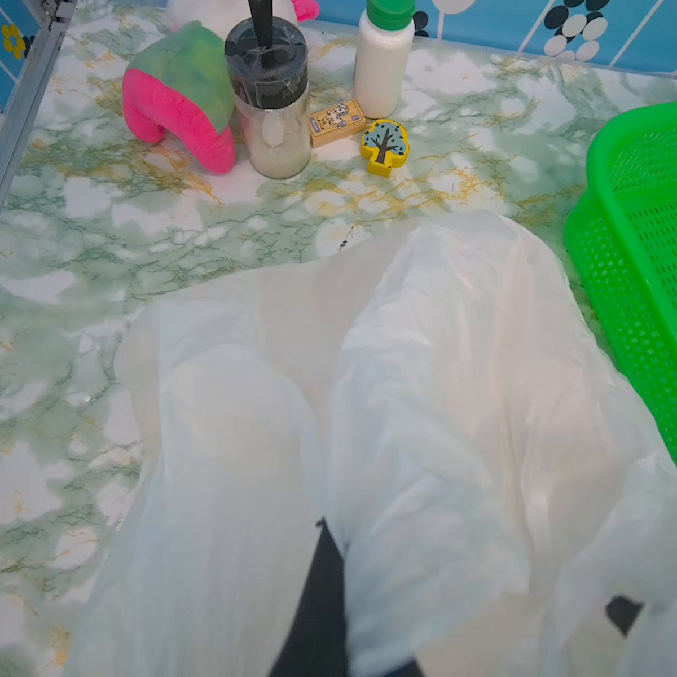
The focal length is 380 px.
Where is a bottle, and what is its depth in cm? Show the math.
Pixel: (381, 64)
Opposite edges: (355, 54), (407, 61)
Size in pixels = sqrt((407 - 355)**2 + (61 - 54)**2) = 52 px
Real size ~ 4.8 cm
Depth = focal length * real size / size in pixels = 380 * 4.8 / 52 = 35.1 cm
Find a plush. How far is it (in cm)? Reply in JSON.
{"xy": [183, 100], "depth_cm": 31.7}
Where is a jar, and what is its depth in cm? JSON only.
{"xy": [272, 100], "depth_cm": 29.4}
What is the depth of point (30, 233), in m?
0.348
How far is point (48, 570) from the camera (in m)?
0.279
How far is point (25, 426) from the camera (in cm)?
30.4
